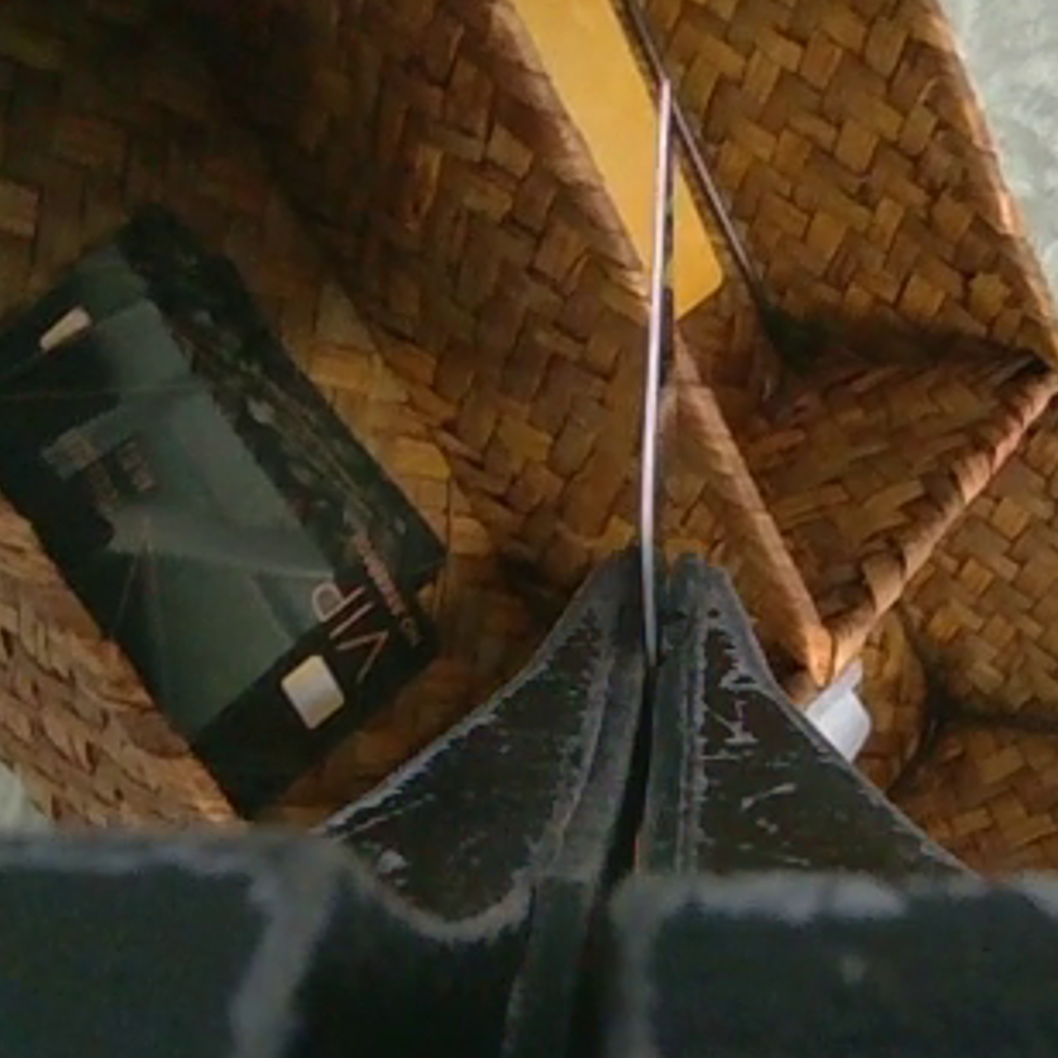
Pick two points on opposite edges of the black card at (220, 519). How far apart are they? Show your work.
Physical size ~ 9.2 cm
Opposite edges: (50, 292), (368, 716)
Size in pixels = sqrt((368 - 50)**2 + (716 - 292)**2) = 530 px
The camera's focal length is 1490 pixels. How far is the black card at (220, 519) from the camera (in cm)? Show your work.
Depth = focal length * physical size / size in pixels = 1490 * 9.2 / 530 = 25.9 cm
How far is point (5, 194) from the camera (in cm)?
23.0
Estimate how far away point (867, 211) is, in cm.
31.8
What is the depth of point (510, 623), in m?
0.297
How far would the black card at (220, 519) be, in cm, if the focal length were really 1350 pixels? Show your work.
Depth = focal length * physical size / size in pixels = 1350 * 9.2 / 530 = 23.4 cm
